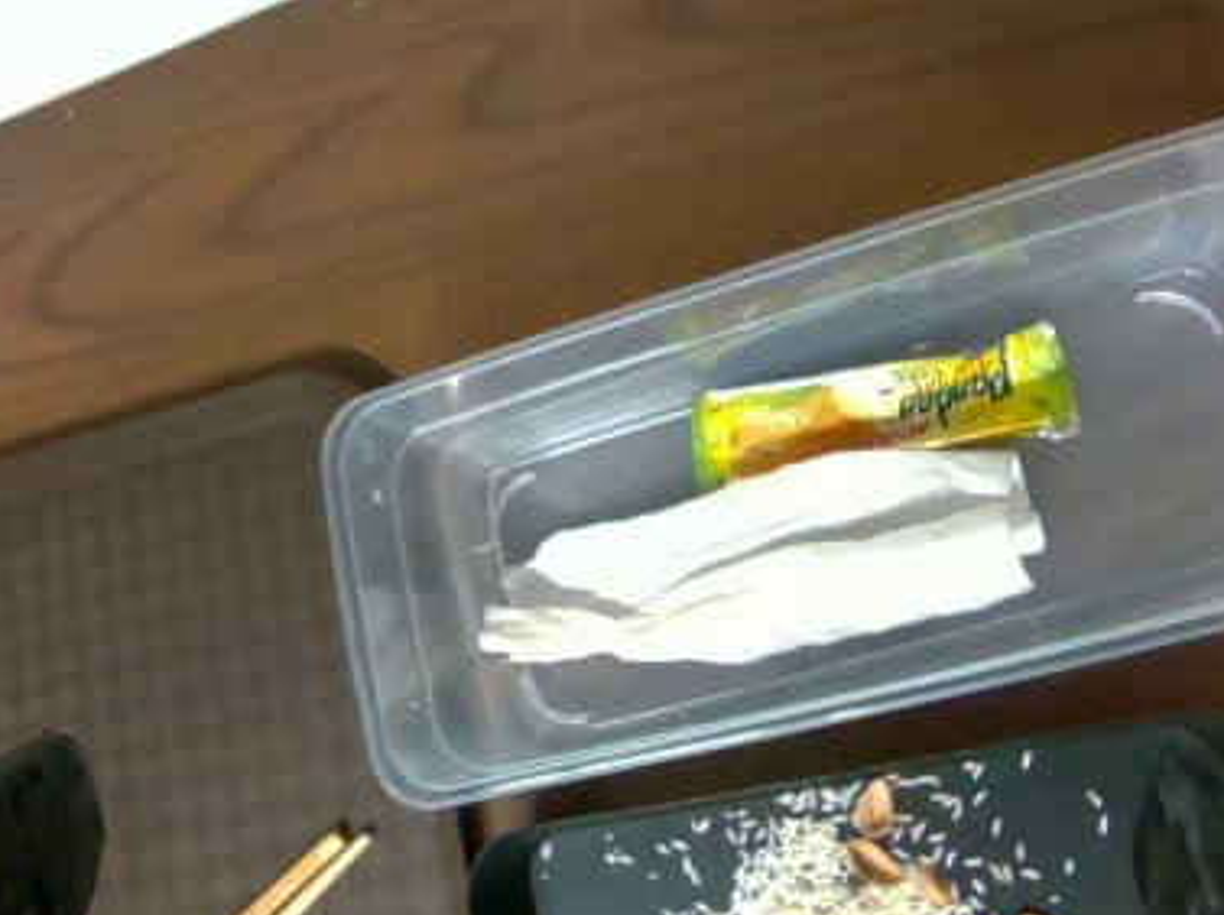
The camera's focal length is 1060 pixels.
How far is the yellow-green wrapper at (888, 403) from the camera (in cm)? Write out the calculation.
Actual span ≈ 12.9 cm
Opposite edges: (695, 432), (1067, 377)
Apparent span = √((1067 − 695)² + (432 − 377)²) = 376 px
Distance from the camera = focal length × actual span / apparent span = 1060 × 12.9 / 376 = 36.4 cm
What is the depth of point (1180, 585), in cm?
35.4
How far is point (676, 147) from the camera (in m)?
0.437
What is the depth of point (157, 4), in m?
0.490
